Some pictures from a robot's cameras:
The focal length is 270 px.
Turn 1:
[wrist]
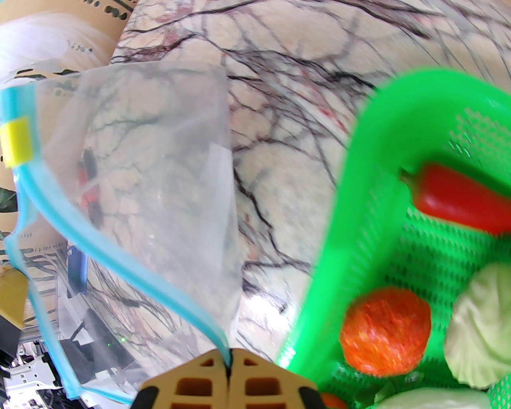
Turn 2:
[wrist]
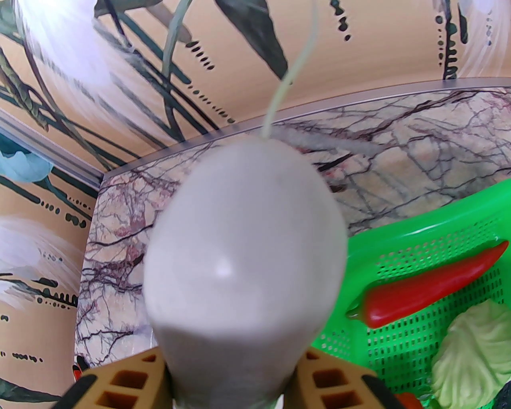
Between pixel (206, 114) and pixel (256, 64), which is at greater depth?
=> pixel (206, 114)
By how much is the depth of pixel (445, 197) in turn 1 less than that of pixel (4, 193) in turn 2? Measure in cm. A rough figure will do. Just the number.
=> 28
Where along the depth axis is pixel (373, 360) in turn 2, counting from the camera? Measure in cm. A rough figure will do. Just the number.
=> 20
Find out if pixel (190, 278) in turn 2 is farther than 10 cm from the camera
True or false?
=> False.
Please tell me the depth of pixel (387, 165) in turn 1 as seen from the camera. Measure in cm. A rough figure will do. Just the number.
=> 14
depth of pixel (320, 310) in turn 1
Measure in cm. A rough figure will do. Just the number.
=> 14
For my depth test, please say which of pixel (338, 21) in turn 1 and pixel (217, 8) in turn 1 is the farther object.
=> pixel (217, 8) in turn 1
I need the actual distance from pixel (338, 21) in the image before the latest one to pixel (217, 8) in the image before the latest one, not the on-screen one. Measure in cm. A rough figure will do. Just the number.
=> 17
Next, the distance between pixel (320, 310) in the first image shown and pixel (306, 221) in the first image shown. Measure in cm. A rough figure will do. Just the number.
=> 11
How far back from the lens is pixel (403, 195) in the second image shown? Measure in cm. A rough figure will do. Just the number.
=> 25
